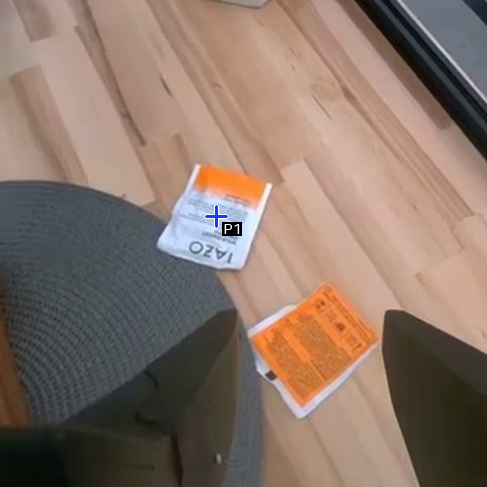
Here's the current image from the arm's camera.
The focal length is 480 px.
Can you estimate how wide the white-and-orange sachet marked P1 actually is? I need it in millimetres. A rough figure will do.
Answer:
64 mm.
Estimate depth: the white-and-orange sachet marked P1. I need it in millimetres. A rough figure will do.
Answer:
349 mm.
